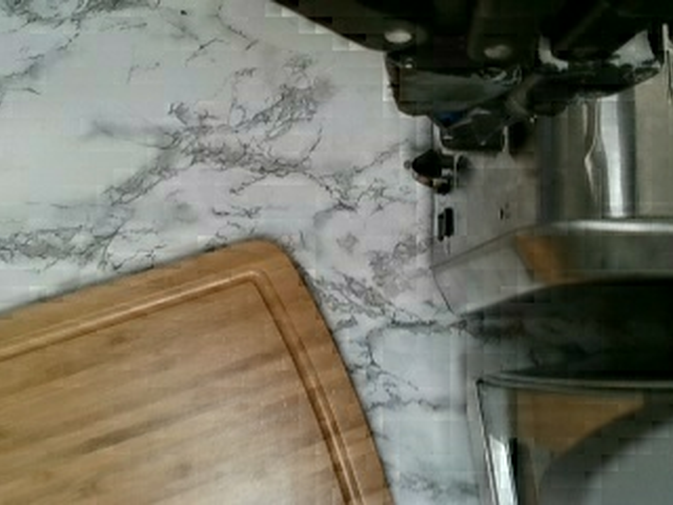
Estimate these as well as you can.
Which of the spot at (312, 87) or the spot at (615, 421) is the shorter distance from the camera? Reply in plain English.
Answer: The spot at (615, 421) is closer to the camera.
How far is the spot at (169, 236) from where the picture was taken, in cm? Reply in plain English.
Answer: I'd estimate 39.9 centimetres.
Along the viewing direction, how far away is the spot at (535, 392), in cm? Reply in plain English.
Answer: Roughly 28.5 centimetres from the viewpoint.
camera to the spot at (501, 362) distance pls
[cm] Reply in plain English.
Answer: 40.4 centimetres, roughly.
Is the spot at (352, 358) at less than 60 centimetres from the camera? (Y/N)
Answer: Y
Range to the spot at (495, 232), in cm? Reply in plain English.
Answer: Looks like 27.8 centimetres.
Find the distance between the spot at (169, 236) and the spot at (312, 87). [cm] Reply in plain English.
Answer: Just about 13.2 centimetres.
